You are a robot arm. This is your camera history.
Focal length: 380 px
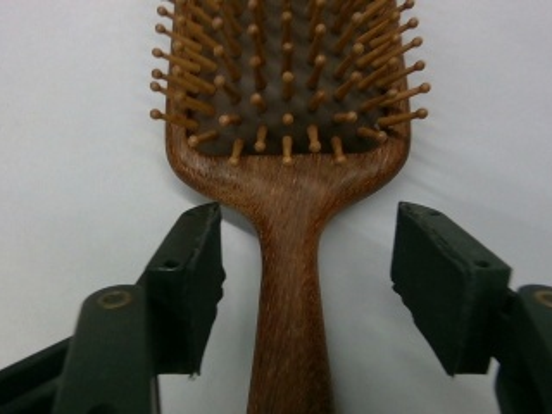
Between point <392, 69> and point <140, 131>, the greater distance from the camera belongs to point <140, 131>.
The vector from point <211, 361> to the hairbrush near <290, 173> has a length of 66 mm.
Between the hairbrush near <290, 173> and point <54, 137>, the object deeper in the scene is point <54, 137>.
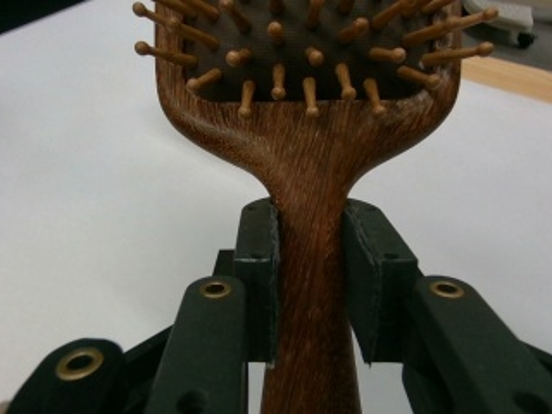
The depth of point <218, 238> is 240 mm.
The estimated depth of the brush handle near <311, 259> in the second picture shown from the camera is 87 mm.
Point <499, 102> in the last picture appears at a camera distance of 320 mm.
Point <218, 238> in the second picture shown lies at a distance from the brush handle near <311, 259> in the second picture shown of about 159 mm.
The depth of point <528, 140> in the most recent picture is 285 mm.
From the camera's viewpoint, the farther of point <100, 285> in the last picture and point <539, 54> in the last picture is point <539, 54> in the last picture.
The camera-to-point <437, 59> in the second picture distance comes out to 86 mm.
